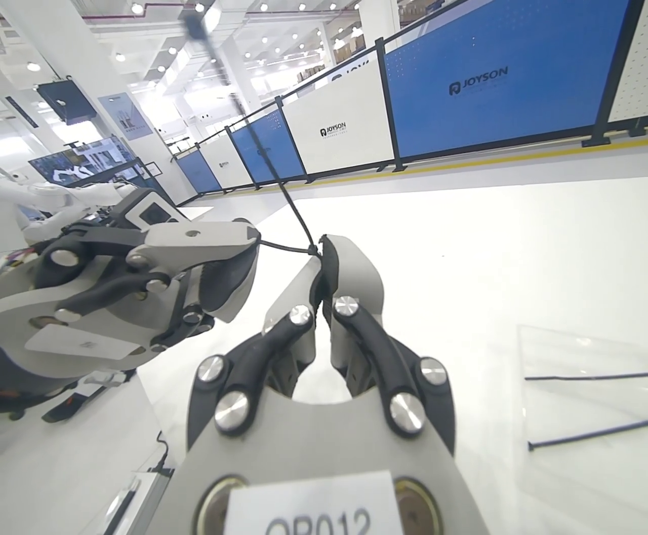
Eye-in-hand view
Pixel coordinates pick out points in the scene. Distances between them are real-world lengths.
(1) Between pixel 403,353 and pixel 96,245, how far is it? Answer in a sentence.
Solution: The distance of pixel 96,245 from pixel 403,353 is about 13.3cm.
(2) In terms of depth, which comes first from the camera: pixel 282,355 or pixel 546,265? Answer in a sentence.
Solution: Looking at pixel 282,355 and pixel 546,265, what sits nearer the lens is pixel 282,355.
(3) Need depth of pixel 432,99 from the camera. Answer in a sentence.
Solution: Pixel 432,99 appears at a camera distance of 151.9cm.
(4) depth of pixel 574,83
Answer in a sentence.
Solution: In camera coordinates, pixel 574,83 has a depth of 108.1cm.
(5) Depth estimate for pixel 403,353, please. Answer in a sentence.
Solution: In camera coordinates, pixel 403,353 has a depth of 7.5cm.
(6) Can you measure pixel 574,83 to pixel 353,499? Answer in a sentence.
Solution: Measured in 3D, the distance from pixel 574,83 to pixel 353,499 is 175.1cm.
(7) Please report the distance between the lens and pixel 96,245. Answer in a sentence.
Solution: The camera sees pixel 96,245 at a depth of 9.7cm.
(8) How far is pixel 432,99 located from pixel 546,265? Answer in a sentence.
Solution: The real-world distance between pixel 432,99 and pixel 546,265 is approximately 167.7cm.
